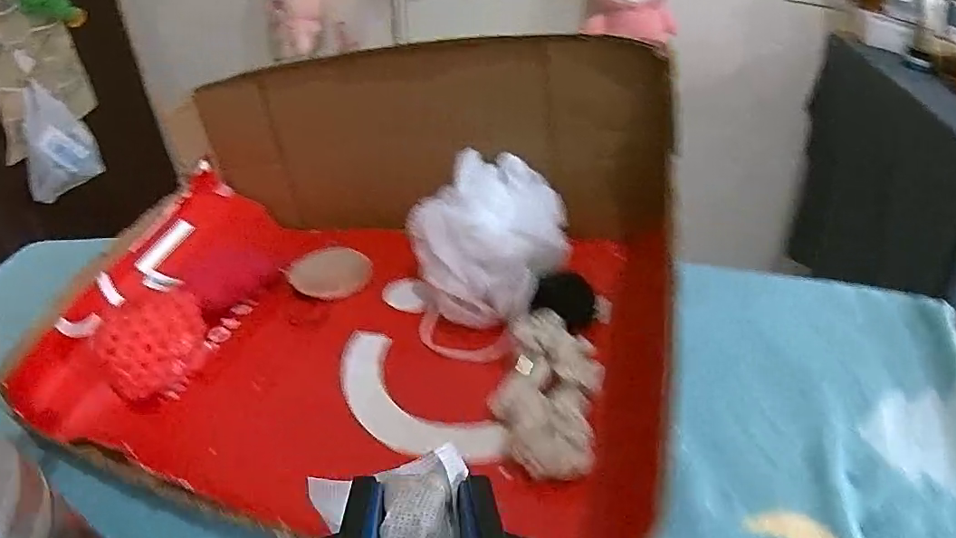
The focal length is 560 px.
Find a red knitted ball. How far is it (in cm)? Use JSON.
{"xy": [150, 345], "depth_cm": 29.5}
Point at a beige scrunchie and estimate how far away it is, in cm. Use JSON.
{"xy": [549, 399], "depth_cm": 23.5}
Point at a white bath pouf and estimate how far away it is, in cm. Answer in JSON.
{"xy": [490, 236], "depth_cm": 28.8}
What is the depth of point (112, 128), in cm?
141.5
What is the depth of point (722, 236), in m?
1.185
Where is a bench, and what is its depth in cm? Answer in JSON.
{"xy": [829, 427], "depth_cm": 21.7}
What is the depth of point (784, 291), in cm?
29.6
